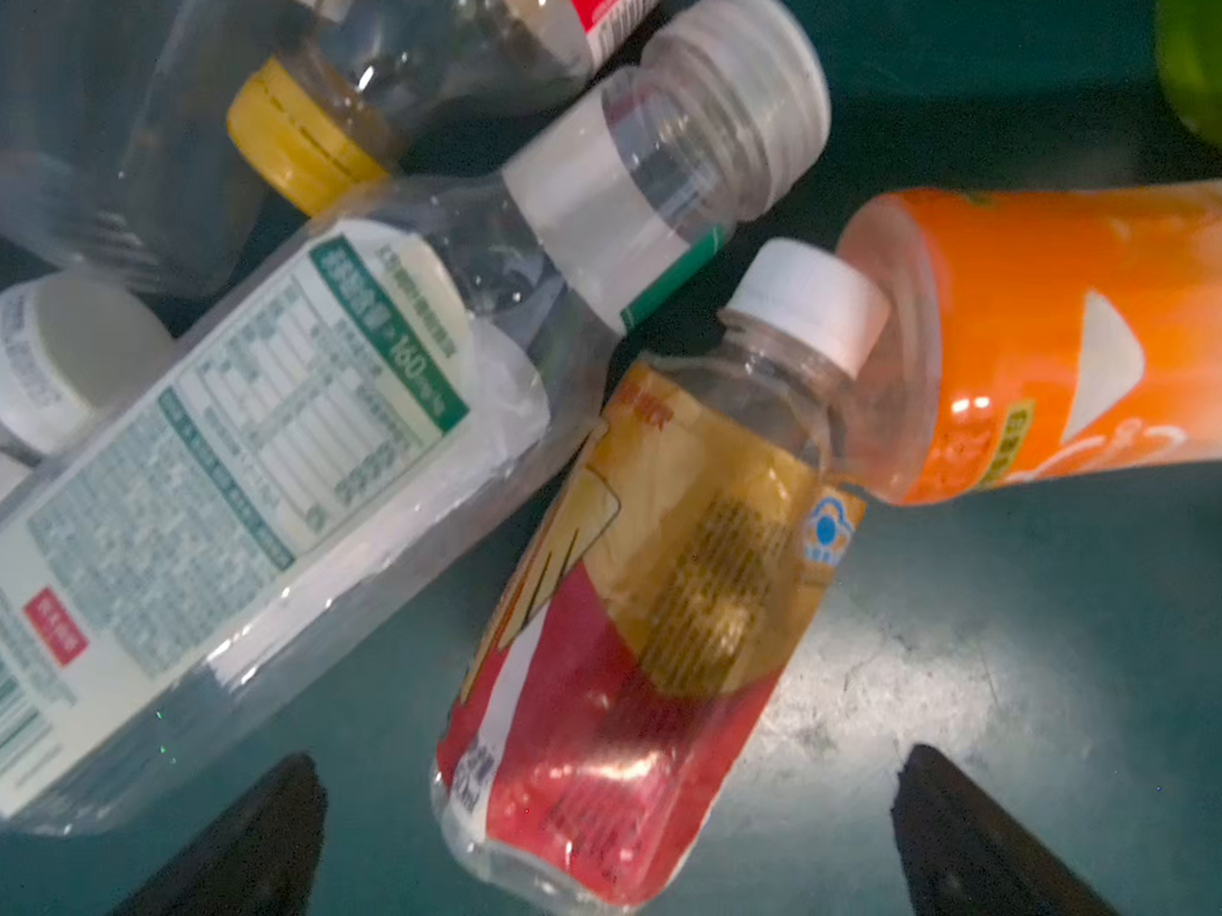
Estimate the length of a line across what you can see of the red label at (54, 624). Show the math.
Physical size ≈ 1.3 cm
Opposite edges: (35, 596), (76, 657)
Size in pixels = √((76 - 35)² + (657 - 596)²) = 73 px
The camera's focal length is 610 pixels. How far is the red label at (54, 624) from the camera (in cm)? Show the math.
Depth = focal length × physical size / size in pixels = 610 × 1.3 / 73 = 10.9 cm
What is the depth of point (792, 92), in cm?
11.7
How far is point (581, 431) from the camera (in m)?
0.13
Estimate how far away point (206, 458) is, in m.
0.11
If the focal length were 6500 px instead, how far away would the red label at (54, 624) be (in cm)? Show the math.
Depth = focal length × physical size / size in pixels = 6500 × 1.3 / 73 = 115.8 cm
